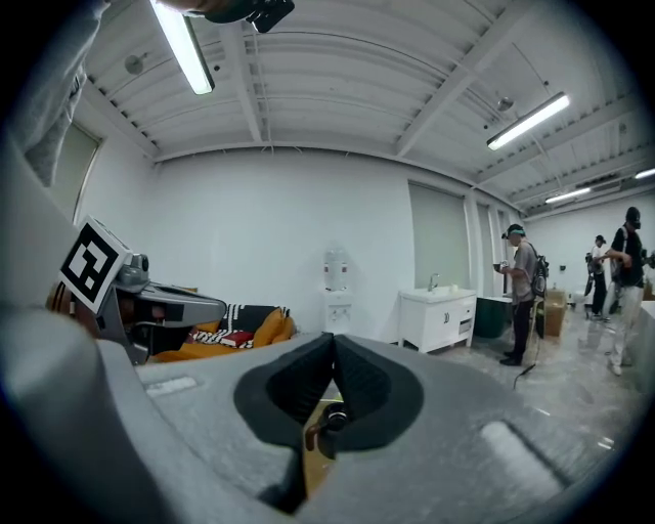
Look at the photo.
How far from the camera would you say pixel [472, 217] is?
Approximately 2428 millimeters.
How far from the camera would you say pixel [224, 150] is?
Approximately 1739 millimeters.
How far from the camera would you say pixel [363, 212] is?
Approximately 1990 millimeters.
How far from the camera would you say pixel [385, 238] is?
Approximately 2006 millimeters.
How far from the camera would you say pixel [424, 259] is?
Approximately 2190 millimeters.
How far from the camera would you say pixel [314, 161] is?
Approximately 1948 millimeters.
